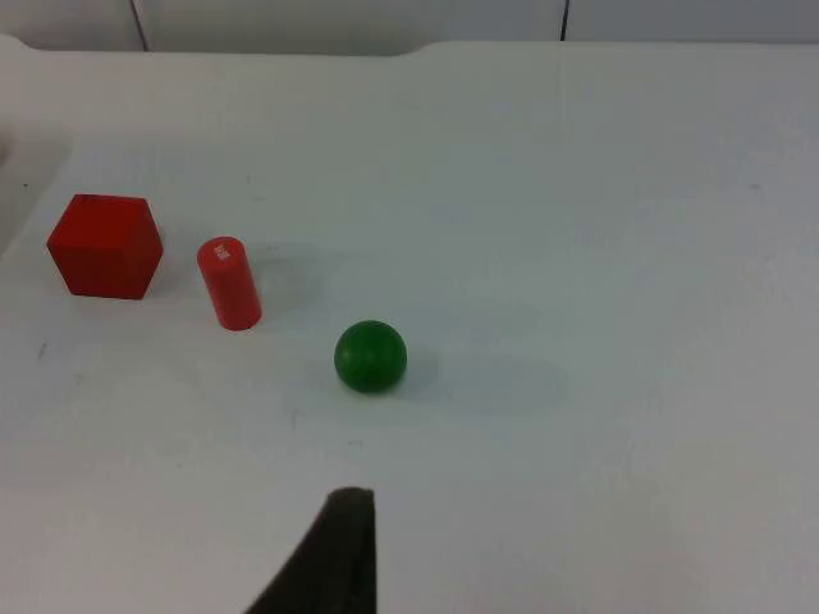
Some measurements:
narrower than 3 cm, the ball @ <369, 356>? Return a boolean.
False
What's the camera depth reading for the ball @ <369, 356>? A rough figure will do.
Roughly 45 cm
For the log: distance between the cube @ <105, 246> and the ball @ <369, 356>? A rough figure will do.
Roughly 19 cm
